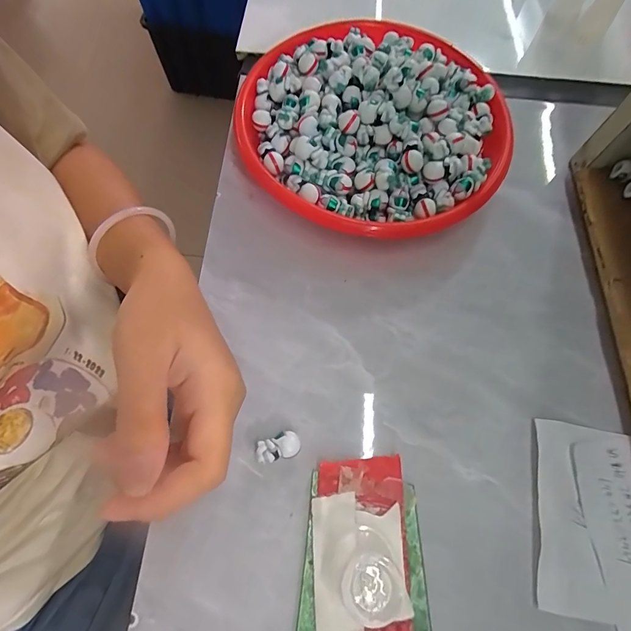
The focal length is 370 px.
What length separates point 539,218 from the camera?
0.925ft

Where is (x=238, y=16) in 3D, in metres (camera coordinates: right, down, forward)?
(-0.222, -0.861, 1.073)

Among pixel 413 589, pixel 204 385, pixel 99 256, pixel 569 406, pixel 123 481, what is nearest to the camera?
pixel 123 481

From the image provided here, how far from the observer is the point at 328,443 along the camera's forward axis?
0.22 metres

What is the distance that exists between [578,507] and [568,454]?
0.092 ft

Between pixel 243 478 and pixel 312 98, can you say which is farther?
pixel 312 98

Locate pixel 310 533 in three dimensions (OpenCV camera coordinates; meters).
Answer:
(-0.003, 0.116, 0.199)

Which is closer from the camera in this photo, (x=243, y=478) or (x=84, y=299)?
(x=243, y=478)

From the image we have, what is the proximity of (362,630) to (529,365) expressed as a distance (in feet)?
0.57

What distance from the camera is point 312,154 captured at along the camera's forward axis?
24.6cm

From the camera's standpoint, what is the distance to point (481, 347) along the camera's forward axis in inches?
9.54

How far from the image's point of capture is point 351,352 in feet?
0.78

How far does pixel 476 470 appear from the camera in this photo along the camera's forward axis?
0.21 metres

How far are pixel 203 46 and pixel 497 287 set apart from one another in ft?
4.40

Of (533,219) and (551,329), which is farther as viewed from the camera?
(533,219)

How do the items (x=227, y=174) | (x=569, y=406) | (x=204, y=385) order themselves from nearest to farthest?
(x=204, y=385), (x=569, y=406), (x=227, y=174)

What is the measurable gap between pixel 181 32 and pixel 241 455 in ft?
4.59

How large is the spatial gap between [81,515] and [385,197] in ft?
1.08

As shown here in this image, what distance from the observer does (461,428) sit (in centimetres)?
22.4

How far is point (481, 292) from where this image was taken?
0.26 meters

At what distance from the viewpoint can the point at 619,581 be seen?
198 mm

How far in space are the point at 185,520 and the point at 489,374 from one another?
0.647 feet

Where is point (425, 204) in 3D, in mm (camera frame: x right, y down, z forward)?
(73, -74, 247)
